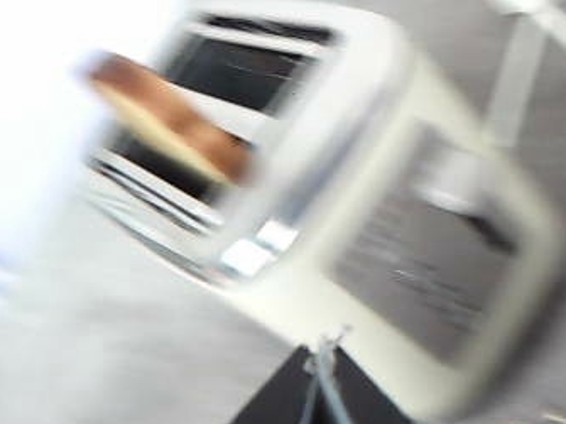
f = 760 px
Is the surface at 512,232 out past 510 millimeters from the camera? no
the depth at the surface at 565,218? 445 millimeters
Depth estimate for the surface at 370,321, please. 350 millimeters
